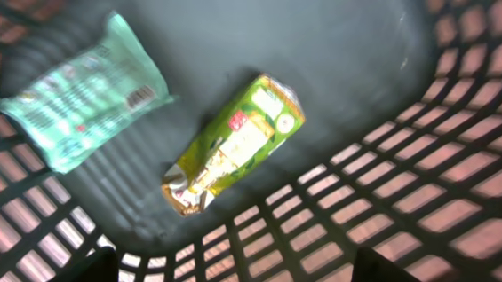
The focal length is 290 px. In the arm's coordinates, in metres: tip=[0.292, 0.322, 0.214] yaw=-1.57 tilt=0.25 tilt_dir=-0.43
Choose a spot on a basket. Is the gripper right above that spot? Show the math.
Basket: at (394, 185)
Where the gripper would land: (211, 161)
Offset right in the picture ≈ 0.125 m
Offset up in the picture ≈ -0.008 m
Picture right, in the arm's axes = (cos(yaw), sin(yaw)) = (cos(-1.57), sin(-1.57)) = (0.001, -1.000)
Picture up, in the arm's axes = (-sin(yaw), cos(yaw)) = (1.000, 0.001)
Move = offset right × picture right + offset up × picture up = 0.125 × (0.001, -1.000) + (-0.008) × (1.000, 0.001) = (-0.008, -0.125) m
New position = tip + move = (0.292, 0.322) + (-0.008, -0.125) = (0.284, 0.197) m
Distance to move = √((-0.008)² + (-0.125)²) = 0.125 m
Lined up (within 0.02 m)? 0.125 ≥ 0.02, so no
